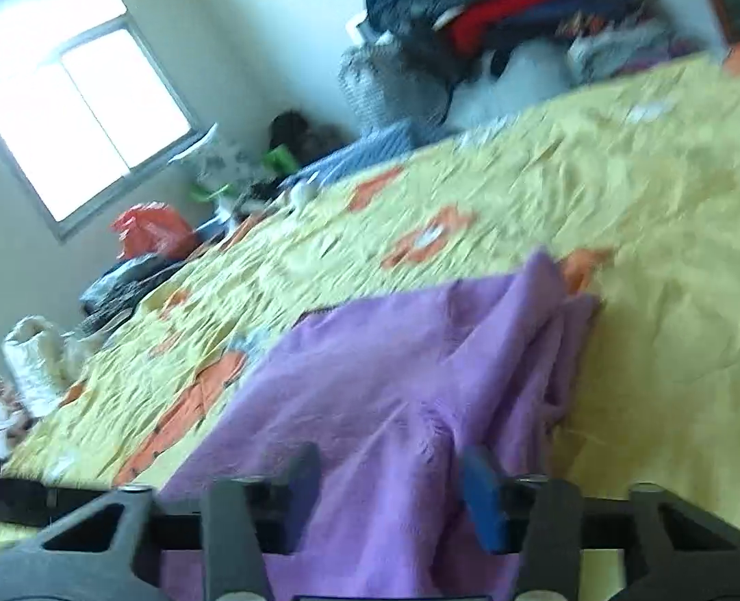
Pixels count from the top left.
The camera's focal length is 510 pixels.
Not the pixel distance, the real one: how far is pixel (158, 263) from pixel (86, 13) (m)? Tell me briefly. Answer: The distance is about 2.129 meters.
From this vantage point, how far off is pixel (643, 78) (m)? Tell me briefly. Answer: It's roughly 0.525 meters from the lens.
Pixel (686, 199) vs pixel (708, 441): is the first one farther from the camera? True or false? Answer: True.
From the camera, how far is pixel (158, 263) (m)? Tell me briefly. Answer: About 1.563 meters.
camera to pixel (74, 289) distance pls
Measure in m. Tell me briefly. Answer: 2.265 meters or so.
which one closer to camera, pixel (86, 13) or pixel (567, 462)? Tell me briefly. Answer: Looks like pixel (567, 462).
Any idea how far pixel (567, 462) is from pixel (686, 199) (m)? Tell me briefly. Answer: roughly 0.201 meters
